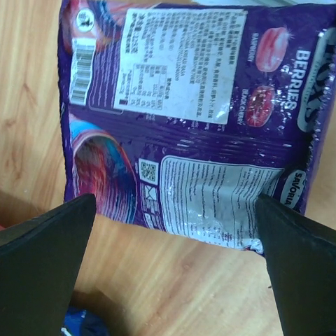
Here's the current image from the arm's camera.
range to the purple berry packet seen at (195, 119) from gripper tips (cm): 4.9
